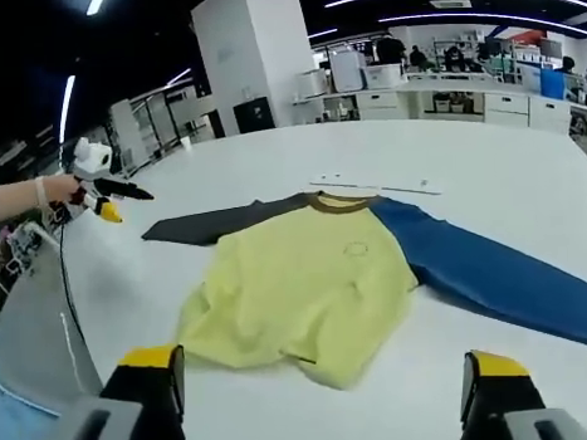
[INFO] viewer distance to the spot at (380, 96): 2.08 m.
[INFO] the spot at (111, 356) to the spot at (380, 96) straight line: 2.44 m.
[INFO] the spot at (406, 42)–the spot at (488, 196) distance: 6.86 m.
[INFO] the spot at (111, 356) depth: 0.29 m.
[INFO] depth at the spot at (406, 42): 5.06 m.
[INFO] range offset the spot at (137, 110) behind the spot at (433, 420): 5.03 m.
[INFO] viewer distance to the spot at (446, 25): 4.28 m.
